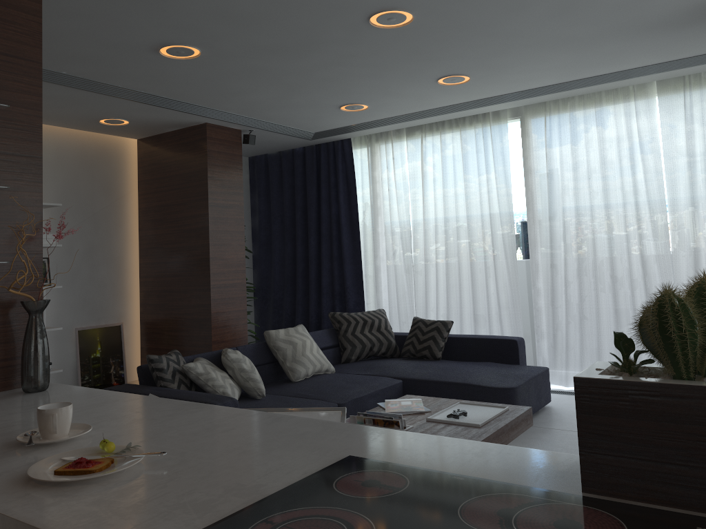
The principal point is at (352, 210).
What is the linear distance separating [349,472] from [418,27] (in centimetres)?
288

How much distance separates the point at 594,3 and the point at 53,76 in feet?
11.4

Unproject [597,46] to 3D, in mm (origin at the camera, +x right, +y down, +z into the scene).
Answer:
(1633, -1095, 4070)

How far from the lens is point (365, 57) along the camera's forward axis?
408 centimetres

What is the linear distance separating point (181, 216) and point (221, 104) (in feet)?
4.33

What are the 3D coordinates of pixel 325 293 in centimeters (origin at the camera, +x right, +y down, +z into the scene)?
(-31, 93, 680)

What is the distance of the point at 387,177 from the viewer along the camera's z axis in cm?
656

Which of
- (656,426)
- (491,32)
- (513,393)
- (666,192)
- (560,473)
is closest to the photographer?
(656,426)

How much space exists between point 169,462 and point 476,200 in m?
4.93

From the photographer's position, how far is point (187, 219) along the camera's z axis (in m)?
5.78

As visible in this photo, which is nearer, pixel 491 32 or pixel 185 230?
pixel 491 32

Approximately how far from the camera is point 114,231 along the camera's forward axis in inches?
240

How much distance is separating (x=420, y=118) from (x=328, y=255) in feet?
6.33

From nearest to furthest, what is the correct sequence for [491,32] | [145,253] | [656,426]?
[656,426], [491,32], [145,253]

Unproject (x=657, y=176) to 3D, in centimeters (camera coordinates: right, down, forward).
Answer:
(249, -27, 498)

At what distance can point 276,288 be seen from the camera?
723cm

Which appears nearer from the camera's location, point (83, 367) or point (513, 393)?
point (513, 393)

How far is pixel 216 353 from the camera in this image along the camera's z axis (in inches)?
170

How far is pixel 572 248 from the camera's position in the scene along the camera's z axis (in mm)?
5385

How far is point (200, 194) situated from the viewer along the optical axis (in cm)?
569

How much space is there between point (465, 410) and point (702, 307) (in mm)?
2467

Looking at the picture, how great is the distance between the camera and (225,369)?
4.32 m
